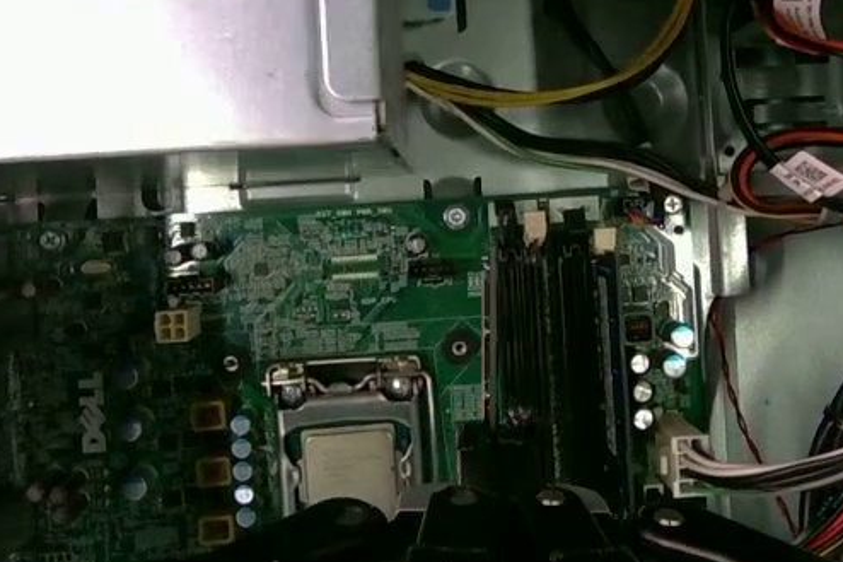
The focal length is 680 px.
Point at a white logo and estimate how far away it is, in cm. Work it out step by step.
Position in the image: (91, 392)
Edge pixels: (90, 378), (95, 453)
Size in the image = sqrt((95 - 90)^2 + (453 - 378)^2) = 75 px
Real size: about 2.5 cm
Depth = focal length * real size / size in the image = 680 * 2.5 / 75 = 22.7 cm
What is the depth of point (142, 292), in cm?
22.0
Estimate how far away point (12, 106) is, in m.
0.081
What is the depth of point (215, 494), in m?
0.218
